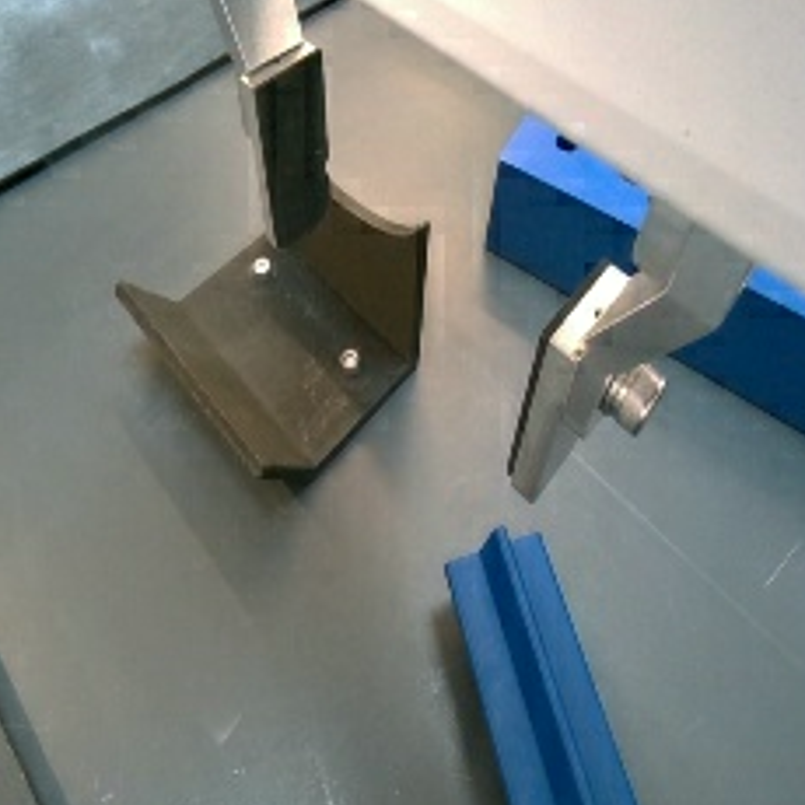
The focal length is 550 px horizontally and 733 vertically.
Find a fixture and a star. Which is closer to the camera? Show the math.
Fixture: pixel (299, 337), depth ≈ 30.3 cm
Star: pixel (554, 701), depth ≈ 18.8 cm
Depths: 18.8 < 30.3
Closer to the camera: star
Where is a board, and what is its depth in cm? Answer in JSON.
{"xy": [596, 215], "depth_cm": 28.9}
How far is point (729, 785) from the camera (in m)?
0.214
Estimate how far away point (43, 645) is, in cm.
23.5
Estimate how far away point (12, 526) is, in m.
0.260
